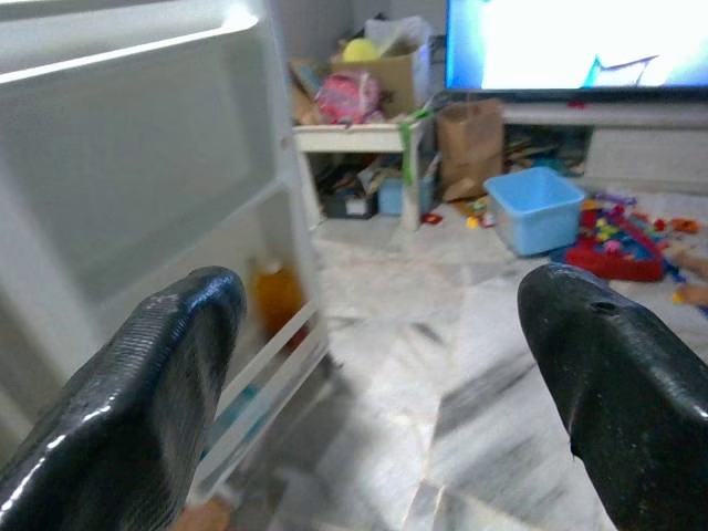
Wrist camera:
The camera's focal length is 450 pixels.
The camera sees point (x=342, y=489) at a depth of 91.8 cm.
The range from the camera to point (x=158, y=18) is 42.7 cm.
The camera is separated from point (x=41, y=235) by 37.2 cm.
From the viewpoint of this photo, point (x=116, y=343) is 6.5 cm away.
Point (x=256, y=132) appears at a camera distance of 63.4 cm.
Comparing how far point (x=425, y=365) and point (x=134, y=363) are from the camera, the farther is point (x=425, y=365).
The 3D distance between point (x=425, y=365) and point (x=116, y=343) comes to 115.1 cm.
